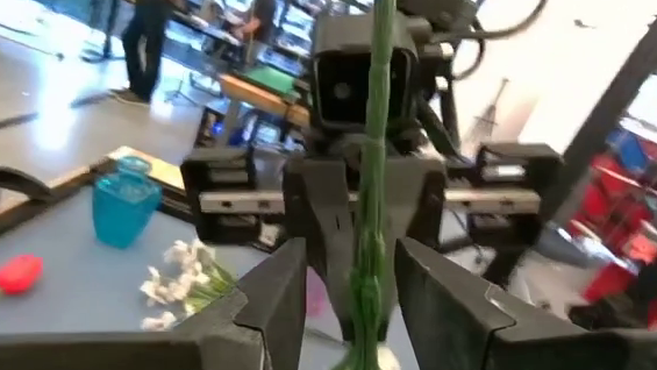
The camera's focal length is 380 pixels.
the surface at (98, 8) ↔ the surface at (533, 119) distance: 16.5 ft
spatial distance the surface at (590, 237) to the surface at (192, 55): 14.3 ft
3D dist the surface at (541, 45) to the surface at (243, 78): 12.8 ft
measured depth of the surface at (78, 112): 9.1 ft
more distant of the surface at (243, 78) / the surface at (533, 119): the surface at (533, 119)
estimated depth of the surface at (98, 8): 12.9 ft
